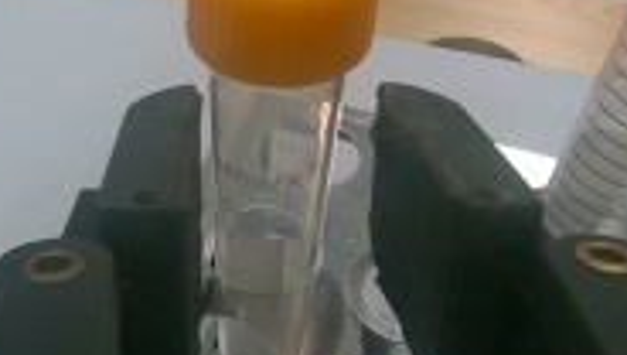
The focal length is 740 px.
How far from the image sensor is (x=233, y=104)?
0.277 ft

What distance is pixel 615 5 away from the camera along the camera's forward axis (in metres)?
0.36

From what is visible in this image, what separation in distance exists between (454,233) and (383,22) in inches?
10.63

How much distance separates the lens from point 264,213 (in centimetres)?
9.4

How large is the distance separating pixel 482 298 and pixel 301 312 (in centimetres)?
4.1

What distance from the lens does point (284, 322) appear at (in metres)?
0.11

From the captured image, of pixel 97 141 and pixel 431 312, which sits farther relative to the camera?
pixel 97 141

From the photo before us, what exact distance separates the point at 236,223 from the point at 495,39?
0.844 feet

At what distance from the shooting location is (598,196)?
0.12m

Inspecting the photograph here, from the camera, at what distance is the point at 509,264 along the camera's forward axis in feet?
0.25

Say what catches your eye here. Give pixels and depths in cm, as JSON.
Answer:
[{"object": "orange-capped tube", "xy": [281, 110], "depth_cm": 8.4}]

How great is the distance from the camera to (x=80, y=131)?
0.787 feet

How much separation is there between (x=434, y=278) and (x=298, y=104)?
24 mm

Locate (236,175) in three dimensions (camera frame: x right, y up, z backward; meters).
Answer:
(-0.009, 0.000, -0.090)

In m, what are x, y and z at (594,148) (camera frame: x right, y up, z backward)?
(0.040, 0.004, -0.111)

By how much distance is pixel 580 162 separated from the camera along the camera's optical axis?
11.5 centimetres
